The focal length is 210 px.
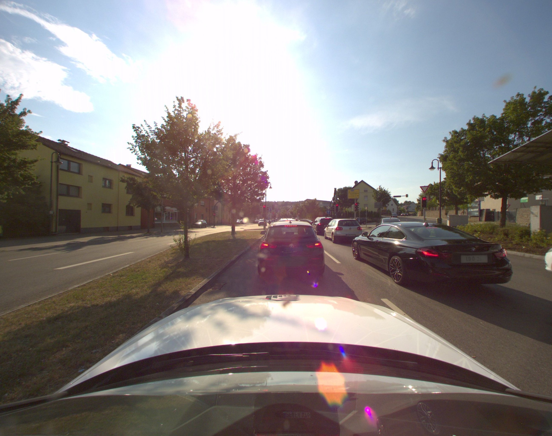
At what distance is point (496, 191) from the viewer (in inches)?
491

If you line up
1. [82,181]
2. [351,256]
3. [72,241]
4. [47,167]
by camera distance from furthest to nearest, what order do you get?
[82,181] → [47,167] → [72,241] → [351,256]

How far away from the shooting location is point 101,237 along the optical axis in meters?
18.2

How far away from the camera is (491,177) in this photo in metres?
14.2

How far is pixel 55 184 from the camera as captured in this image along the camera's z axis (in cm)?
1745

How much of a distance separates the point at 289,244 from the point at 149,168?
4911 mm

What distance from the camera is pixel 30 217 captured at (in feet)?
53.3

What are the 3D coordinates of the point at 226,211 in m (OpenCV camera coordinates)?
(-16.99, -1.75, 66.19)

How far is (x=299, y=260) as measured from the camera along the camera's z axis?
488 centimetres

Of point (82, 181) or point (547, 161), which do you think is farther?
point (82, 181)

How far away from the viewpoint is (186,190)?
265 inches

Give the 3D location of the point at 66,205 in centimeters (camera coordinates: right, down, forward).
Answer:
(-1902, -100, 1840)

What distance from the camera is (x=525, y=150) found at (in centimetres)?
935

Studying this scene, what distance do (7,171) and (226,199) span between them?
11.8 meters

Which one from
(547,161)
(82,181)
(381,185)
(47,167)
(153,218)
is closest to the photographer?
(547,161)

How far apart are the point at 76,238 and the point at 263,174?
1560cm

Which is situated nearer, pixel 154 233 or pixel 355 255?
pixel 355 255

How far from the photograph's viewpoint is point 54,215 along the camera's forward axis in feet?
57.1

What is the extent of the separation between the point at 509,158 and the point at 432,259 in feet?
35.1

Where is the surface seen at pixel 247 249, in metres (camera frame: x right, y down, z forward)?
(-1.50, 1.51, 9.72)

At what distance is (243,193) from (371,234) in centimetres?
1095

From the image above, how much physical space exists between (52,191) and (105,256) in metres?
14.8

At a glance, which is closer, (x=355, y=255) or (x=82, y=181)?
(x=355, y=255)
